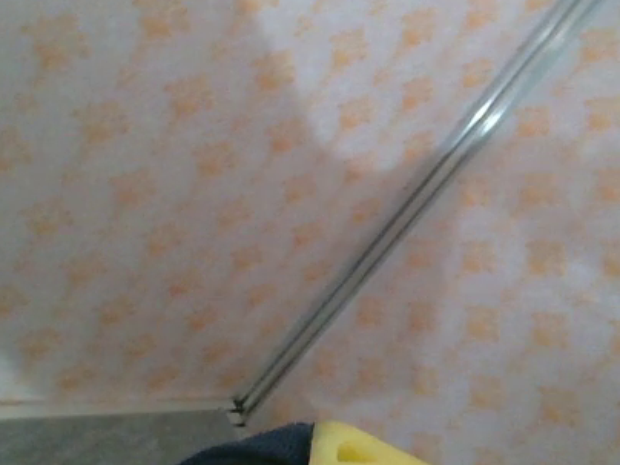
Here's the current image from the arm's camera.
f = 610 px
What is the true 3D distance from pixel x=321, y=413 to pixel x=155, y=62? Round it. Roughly 64cm
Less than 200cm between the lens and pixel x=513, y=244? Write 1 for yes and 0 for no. 1
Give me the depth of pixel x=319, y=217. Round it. Roughly 85cm
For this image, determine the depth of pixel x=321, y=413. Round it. Roughly 98cm
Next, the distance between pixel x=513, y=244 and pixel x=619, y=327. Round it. Roughly 17cm
